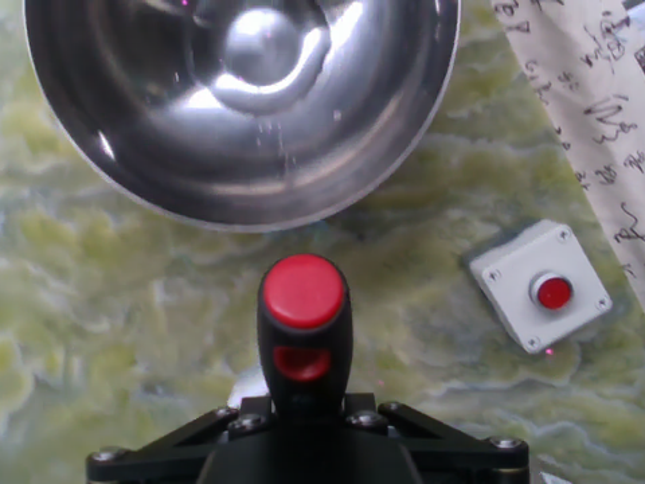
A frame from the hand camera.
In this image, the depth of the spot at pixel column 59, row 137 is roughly 52.5 centimetres.
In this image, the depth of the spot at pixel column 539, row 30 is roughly 50.4 centimetres.
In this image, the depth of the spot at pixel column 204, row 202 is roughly 41.8 centimetres.
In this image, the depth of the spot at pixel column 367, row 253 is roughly 53.8 centimetres.
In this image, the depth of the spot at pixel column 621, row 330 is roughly 54.8 centimetres.
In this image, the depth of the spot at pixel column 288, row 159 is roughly 49.3 centimetres.
